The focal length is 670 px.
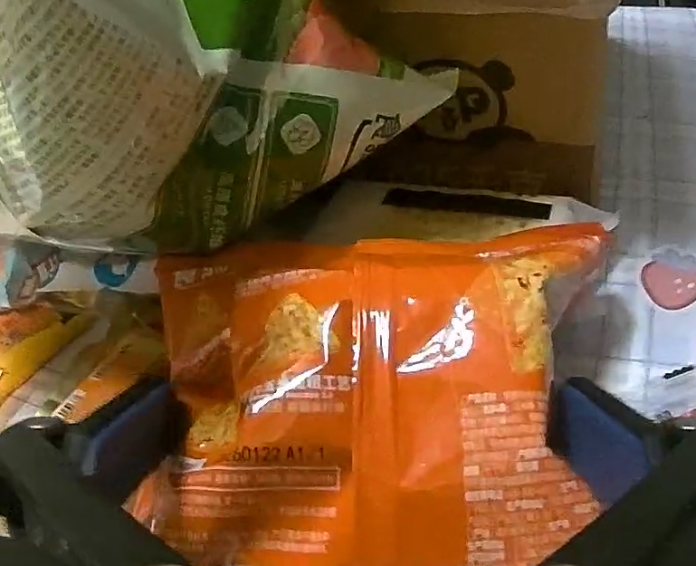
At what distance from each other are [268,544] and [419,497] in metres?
0.03

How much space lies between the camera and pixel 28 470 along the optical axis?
0.254 feet

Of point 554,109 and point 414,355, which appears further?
point 554,109

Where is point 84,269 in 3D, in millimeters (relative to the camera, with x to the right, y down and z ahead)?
(-87, -3, 212)

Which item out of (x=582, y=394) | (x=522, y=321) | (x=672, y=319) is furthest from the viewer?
(x=672, y=319)

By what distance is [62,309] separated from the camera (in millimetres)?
235

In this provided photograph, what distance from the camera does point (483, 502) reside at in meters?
0.12

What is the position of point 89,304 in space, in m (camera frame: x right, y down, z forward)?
(-0.096, 0.009, 0.237)

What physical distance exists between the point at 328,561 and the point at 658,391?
0.12 m

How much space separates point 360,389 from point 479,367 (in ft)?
0.08

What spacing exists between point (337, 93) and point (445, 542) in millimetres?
119

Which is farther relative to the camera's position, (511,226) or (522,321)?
(511,226)

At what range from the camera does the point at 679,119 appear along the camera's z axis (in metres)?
0.29

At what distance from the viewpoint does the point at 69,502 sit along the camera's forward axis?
71 mm

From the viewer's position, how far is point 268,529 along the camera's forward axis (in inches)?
4.75

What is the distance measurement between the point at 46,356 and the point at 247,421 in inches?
5.14

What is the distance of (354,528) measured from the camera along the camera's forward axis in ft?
0.39

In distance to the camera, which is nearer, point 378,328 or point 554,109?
point 378,328

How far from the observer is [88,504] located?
0.07m

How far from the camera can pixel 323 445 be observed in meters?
0.13

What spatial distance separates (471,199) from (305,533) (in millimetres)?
145

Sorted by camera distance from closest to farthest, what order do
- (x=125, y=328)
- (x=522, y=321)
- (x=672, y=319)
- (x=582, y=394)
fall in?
(x=582, y=394), (x=522, y=321), (x=672, y=319), (x=125, y=328)

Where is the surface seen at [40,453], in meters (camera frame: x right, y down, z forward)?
(-0.042, 0.024, 0.083)
